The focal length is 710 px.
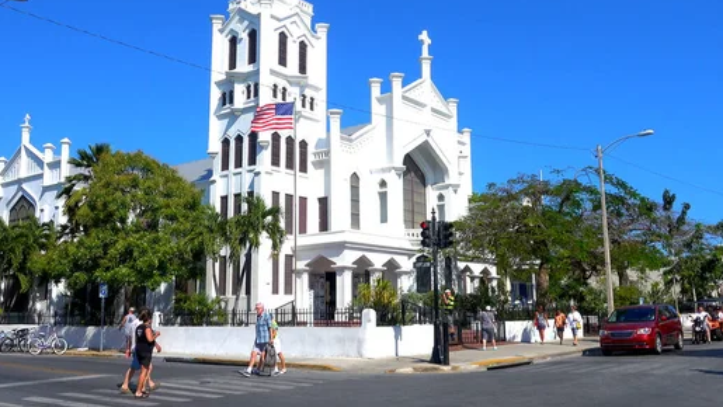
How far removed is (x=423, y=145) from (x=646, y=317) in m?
21.8

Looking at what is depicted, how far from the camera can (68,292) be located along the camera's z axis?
132 ft

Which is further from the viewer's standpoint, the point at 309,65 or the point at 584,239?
the point at 309,65

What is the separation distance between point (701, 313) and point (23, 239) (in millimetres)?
32226

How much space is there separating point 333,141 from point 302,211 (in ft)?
13.5

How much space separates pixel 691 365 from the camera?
1799 centimetres

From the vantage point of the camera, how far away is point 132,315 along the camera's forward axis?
80.6ft

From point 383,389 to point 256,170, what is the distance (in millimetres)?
24120

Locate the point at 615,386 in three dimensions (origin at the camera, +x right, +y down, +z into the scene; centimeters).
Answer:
(490, 353, 1365)

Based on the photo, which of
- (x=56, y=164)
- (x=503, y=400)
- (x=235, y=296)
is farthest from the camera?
(x=56, y=164)

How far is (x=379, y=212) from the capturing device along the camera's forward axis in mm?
40404

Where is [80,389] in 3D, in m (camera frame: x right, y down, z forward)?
(-5.67, 3.76, 14.52)

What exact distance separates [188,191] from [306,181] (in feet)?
26.5

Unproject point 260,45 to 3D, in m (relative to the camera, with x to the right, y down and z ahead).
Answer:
(-5.55, -8.69, 39.07)

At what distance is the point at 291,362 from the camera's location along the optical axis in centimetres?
2122

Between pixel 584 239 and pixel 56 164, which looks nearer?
pixel 584 239

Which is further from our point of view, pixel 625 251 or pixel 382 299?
pixel 625 251

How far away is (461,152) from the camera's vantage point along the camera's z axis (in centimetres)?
4575

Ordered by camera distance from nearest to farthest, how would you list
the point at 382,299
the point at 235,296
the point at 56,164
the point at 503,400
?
the point at 503,400
the point at 382,299
the point at 235,296
the point at 56,164

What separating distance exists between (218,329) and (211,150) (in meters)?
16.2

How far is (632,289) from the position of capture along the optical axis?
4118 cm

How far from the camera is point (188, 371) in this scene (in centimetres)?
1935

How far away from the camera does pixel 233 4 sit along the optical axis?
4156cm
